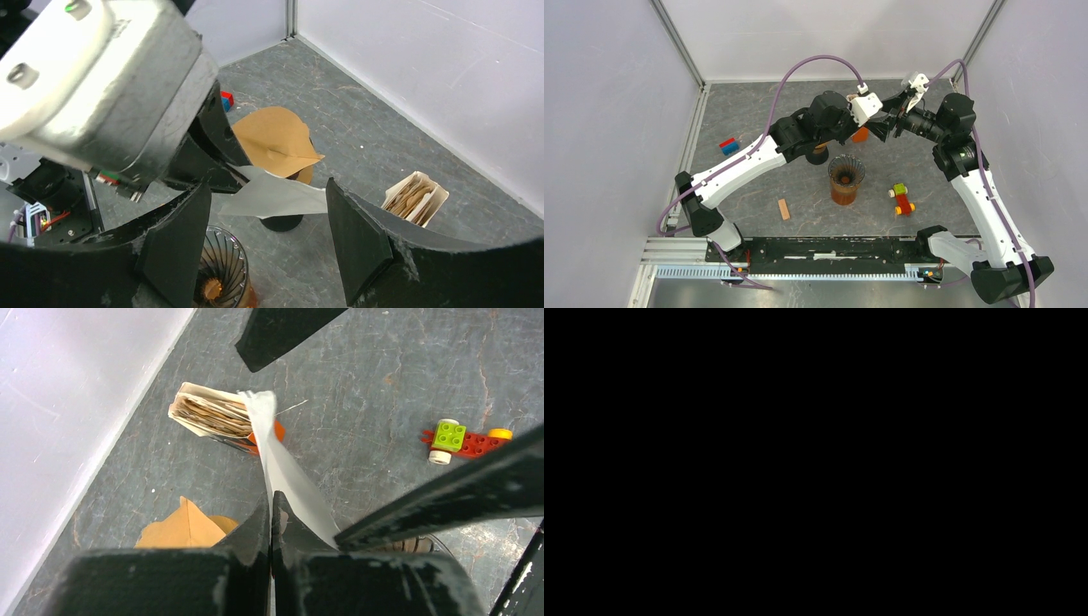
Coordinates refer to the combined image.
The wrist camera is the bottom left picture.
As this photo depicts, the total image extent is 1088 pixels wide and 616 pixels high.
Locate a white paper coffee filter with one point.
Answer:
(285,469)

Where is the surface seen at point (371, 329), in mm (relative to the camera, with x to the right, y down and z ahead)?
(165, -231, 477)

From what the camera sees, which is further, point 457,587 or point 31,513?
point 31,513

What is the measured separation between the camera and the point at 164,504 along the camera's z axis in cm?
52.9

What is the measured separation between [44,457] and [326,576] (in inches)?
26.01

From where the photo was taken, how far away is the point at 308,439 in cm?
47.2

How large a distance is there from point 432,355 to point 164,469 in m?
0.516

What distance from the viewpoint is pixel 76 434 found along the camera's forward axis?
0.548m

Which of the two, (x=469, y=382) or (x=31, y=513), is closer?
(x=469, y=382)

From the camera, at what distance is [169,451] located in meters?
0.549

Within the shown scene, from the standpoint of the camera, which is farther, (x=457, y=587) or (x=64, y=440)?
(x=64, y=440)

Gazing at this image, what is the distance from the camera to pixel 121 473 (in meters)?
0.574

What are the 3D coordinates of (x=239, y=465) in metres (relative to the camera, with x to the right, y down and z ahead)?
(-0.067, 0.005, 0.499)

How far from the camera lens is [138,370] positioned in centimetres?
58.9

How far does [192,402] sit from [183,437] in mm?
157

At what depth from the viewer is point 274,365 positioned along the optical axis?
0.519m

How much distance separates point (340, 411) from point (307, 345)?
14.5 cm

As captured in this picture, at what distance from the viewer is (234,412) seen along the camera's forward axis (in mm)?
384
